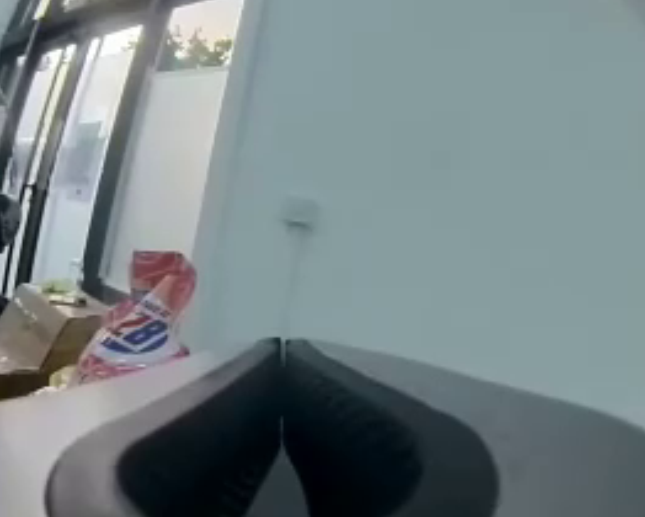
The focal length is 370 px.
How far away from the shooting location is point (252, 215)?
4.019 feet

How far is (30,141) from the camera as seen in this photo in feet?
7.535

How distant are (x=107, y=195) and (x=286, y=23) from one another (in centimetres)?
142.3

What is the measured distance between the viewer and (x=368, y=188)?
3.587 feet

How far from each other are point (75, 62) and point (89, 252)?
1.534m

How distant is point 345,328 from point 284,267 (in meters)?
0.267

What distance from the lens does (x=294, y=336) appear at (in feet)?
3.847

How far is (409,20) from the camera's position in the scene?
103.8 cm

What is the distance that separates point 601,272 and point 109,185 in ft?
7.333

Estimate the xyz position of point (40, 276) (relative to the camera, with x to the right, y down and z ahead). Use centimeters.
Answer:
(-191.1, 22.6, 218.2)

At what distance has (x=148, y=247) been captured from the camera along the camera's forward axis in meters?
1.810

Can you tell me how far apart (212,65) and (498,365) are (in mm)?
1841

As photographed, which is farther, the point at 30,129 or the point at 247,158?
the point at 30,129

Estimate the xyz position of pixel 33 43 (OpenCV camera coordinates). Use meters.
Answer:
(-2.654, -1.824, 2.372)

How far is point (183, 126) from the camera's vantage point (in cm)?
177.0

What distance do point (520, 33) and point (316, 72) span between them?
2.230 ft

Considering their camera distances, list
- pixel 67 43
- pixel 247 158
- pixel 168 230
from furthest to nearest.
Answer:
pixel 67 43
pixel 168 230
pixel 247 158

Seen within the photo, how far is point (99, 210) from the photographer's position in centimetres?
189.4

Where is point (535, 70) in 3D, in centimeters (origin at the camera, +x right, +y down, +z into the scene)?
(64.2, -51.3, 92.0)

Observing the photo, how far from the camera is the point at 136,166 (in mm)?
1876

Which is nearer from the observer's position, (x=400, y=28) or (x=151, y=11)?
(x=400, y=28)

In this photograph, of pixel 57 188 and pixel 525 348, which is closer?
pixel 525 348

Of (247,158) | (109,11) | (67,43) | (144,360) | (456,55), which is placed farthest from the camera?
(67,43)
